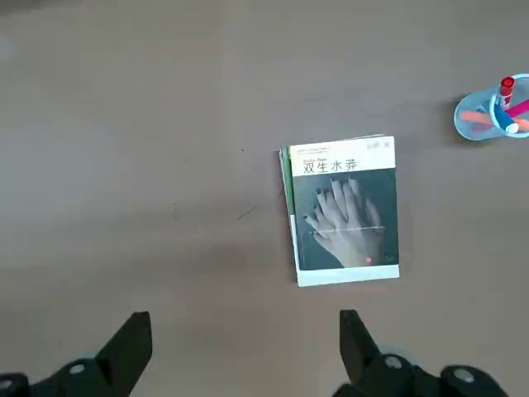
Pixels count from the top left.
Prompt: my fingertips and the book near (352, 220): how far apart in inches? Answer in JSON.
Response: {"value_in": 16}

